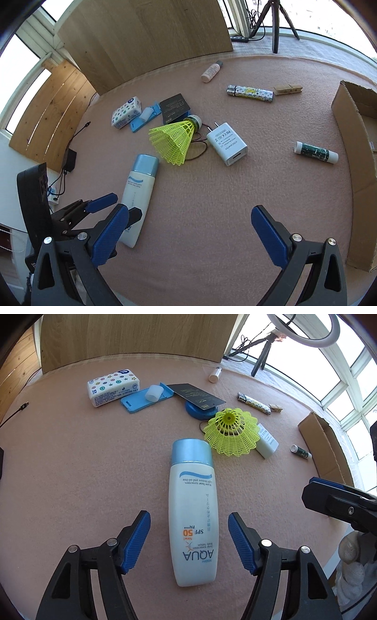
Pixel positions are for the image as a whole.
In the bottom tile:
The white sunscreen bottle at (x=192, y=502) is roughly 4.9 cm across.
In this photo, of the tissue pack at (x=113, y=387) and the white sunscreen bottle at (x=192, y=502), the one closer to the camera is the white sunscreen bottle.
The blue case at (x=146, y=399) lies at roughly 22.0 cm from the camera.
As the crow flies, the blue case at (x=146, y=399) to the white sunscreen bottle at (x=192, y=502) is 19.2 cm.
